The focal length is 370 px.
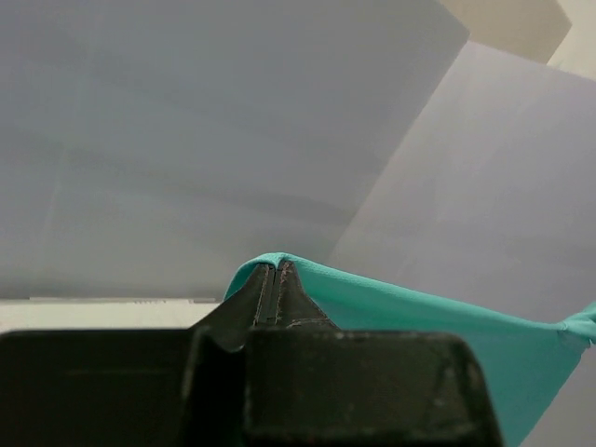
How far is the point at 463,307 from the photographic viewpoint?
0.194m

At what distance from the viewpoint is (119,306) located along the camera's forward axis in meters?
0.891

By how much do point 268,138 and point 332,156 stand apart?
0.692 ft

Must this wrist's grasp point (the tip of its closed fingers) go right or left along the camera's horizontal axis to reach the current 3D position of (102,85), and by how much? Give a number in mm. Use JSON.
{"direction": "left", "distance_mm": 323}

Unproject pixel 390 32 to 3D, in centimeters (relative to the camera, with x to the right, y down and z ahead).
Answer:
(22.8, -44.6, 83.0)

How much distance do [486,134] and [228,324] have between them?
997 mm

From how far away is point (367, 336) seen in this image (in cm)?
3.4

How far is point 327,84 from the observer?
2.754 feet

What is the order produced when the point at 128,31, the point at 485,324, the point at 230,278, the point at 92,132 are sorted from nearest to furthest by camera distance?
the point at 485,324, the point at 128,31, the point at 92,132, the point at 230,278

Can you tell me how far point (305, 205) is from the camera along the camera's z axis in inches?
41.41

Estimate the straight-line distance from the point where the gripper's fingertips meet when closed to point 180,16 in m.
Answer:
0.634

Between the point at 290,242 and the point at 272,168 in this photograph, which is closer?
the point at 272,168

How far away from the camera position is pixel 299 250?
3.804 ft

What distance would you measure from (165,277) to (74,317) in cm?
23.1

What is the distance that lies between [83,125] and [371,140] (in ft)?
2.286

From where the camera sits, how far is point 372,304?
7.18 inches

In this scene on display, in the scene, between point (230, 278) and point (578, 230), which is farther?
point (230, 278)

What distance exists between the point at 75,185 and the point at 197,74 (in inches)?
12.79

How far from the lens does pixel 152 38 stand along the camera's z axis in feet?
2.050

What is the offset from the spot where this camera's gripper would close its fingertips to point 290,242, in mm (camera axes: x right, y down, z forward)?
(3, 31, 971)

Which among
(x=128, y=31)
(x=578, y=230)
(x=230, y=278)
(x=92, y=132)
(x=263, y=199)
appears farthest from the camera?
(x=230, y=278)

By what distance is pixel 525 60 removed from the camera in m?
0.870

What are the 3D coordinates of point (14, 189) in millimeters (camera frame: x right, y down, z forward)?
(-512, -70, 669)

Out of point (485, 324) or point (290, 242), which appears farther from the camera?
point (290, 242)

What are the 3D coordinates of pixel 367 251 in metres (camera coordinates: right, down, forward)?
(0.236, 0.077, 1.132)

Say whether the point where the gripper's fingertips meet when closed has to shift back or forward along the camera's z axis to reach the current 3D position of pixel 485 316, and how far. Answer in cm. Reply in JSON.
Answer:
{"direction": "forward", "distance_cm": 4.9}

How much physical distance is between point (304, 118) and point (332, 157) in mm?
162
